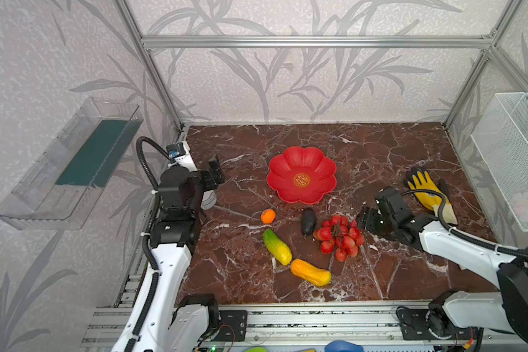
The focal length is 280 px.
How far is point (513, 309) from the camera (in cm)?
44.4
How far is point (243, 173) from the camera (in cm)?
107.8
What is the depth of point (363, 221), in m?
0.82
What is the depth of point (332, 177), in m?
1.01
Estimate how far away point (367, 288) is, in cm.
82.2
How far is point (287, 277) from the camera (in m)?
0.84
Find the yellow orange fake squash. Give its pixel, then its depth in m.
(320, 276), 0.800 m
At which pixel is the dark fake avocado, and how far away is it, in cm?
(308, 216), 92.6 cm
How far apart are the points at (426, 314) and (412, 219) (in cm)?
31.0
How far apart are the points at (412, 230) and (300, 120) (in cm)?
75.7
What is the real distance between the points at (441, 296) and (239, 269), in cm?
55.2
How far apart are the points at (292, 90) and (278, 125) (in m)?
0.17
